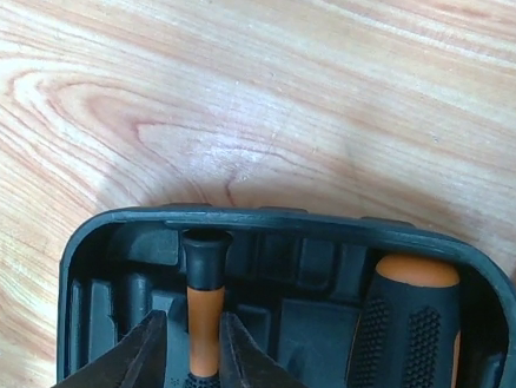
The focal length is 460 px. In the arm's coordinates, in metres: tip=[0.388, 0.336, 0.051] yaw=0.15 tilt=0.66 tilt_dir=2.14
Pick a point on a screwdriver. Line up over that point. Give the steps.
Screwdriver: pixel (405, 348)
Going straight down, the gripper lands at: (192, 323)
Error right in the picture ~ 0.065 m
Error up in the picture ~ 0.000 m
Picture right, in the arm's axes = (cos(yaw), sin(yaw)) = (cos(0.15), sin(0.15)) = (0.989, 0.149)
Picture up, in the arm's axes = (-sin(yaw), cos(yaw)) = (-0.149, 0.989)
Move = error right * picture right + error up * picture up = 0.065 * (0.989, 0.149) + 0.000 * (-0.149, 0.989) = (0.064, 0.010) m
Goal = tip + move = (0.388, 0.336) + (0.064, 0.010) = (0.452, 0.346) m
Distance to move = sqrt(0.064**2 + 0.010**2) = 0.065 m
Lined up to begin with (within 0.02 m)? 0.065 >= 0.02, so no
